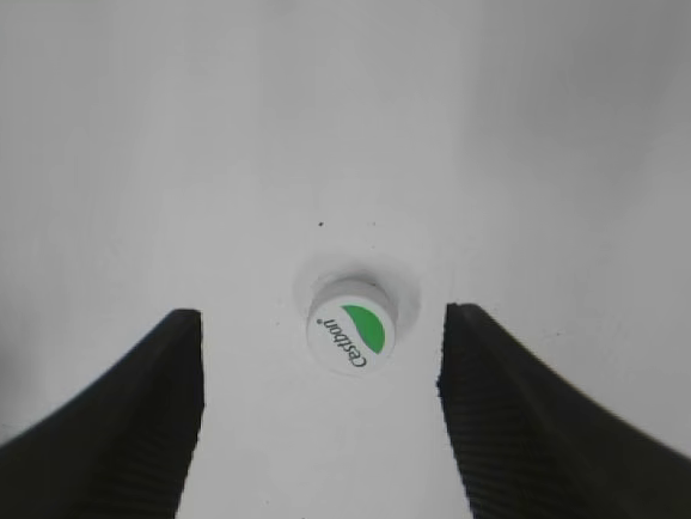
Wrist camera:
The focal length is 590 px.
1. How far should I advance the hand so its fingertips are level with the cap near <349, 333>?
6.9 centimetres
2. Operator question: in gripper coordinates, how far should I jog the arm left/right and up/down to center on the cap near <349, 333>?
right: 1.0 centimetres, down: 4.4 centimetres
